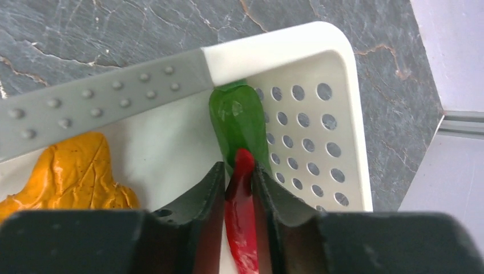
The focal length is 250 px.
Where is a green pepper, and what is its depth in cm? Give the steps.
Pixel: (236, 108)
Edges: (216, 136), (265, 124)
Span in pixels = √((265 − 216)² + (136 − 124)²) = 50 px
Real span ≈ 2.7 cm
Distance from the camera = focal length × real span ÷ span in pixels = 250 × 2.7 ÷ 50 = 13.5 cm
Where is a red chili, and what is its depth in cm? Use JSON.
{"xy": [239, 205], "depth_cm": 12.8}
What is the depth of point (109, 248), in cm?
3.1
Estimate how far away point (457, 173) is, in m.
0.351
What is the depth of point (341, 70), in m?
0.095
